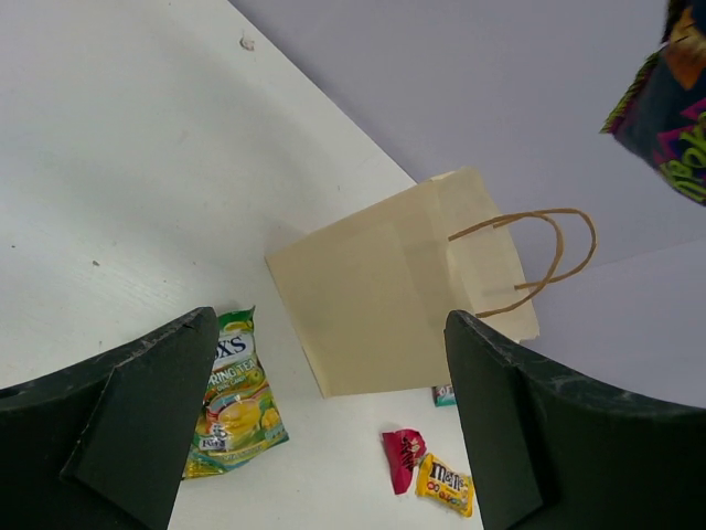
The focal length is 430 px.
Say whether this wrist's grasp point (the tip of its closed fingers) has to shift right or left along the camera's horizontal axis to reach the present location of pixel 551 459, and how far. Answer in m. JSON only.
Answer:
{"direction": "right", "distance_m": 0.041}

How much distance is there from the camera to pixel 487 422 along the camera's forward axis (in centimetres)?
10.5

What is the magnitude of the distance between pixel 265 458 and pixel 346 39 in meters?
0.644

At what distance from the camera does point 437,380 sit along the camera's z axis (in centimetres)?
44.6

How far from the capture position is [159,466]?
10.6 cm

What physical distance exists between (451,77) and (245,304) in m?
0.514

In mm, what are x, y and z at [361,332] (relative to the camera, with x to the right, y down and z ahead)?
(19, 73, 498)

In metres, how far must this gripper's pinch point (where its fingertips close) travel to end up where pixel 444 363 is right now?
0.312

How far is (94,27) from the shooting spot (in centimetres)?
51.0

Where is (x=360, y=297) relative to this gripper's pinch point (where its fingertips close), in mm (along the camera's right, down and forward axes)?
(23, 15, 336)

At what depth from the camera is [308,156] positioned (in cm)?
70.9

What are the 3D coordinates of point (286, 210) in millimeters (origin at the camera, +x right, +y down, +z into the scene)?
(-86, -87, 639)

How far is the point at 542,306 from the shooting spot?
3.571 ft

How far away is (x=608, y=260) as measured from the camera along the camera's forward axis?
1011 mm

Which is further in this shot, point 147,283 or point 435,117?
point 435,117

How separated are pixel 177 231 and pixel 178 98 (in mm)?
188

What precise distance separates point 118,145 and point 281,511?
459mm

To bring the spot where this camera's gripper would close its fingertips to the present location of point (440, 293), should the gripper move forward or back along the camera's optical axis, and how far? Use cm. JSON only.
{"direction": "forward", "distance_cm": 26.1}

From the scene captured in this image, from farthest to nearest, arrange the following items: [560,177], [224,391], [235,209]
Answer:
[560,177]
[235,209]
[224,391]

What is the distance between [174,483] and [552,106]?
32.00 inches

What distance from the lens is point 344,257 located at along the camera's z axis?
487 millimetres

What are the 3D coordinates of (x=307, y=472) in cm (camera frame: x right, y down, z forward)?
(-4.6, 25.1, 53.5)

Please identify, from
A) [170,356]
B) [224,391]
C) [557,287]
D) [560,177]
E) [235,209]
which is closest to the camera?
[170,356]

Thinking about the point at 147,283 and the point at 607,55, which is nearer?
the point at 147,283

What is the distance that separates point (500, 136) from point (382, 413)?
1.780 ft

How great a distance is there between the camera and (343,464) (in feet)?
1.890
